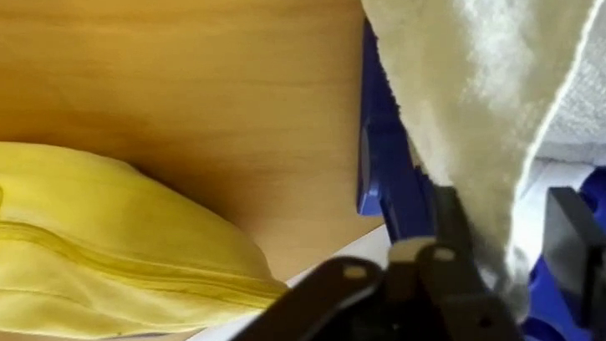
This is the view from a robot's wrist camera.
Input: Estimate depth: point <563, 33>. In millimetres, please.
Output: 151
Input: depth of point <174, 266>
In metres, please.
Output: 0.265
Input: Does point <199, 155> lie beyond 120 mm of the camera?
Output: yes
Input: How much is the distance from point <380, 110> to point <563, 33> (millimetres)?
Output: 105
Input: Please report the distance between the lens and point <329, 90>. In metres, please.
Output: 0.264
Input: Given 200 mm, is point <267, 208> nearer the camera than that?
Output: no
